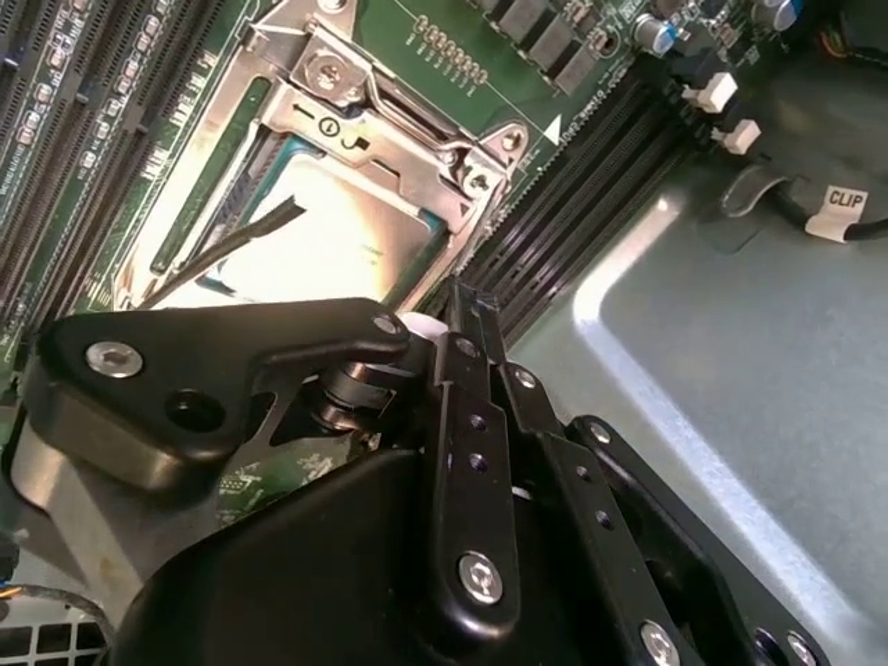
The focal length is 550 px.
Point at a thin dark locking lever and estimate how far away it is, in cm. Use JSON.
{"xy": [229, 251], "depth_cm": 12.6}
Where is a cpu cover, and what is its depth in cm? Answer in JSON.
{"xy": [354, 118], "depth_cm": 11.7}
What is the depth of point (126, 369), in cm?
6.7
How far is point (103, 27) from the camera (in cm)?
9.5
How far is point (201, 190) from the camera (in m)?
0.12
